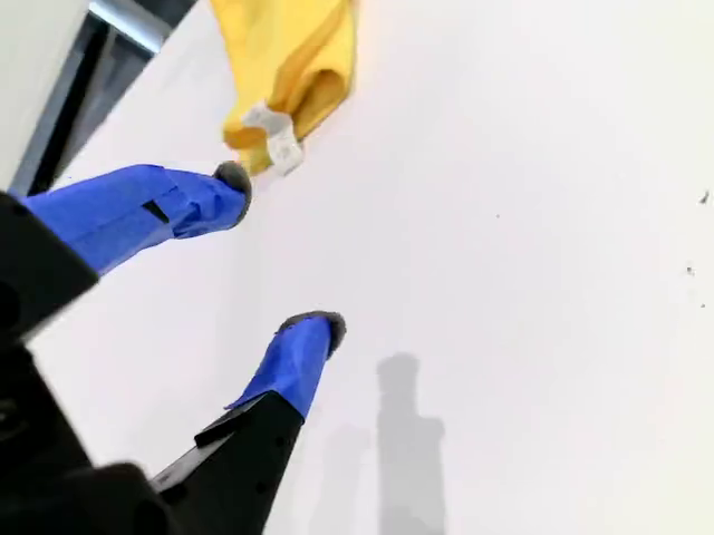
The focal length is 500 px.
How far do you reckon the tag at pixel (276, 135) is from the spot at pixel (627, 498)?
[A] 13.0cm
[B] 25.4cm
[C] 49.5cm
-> [B] 25.4cm
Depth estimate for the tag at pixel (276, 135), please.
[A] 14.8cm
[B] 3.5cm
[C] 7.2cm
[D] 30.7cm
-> [D] 30.7cm
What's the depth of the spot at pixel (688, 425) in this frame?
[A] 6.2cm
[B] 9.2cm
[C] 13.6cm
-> [C] 13.6cm
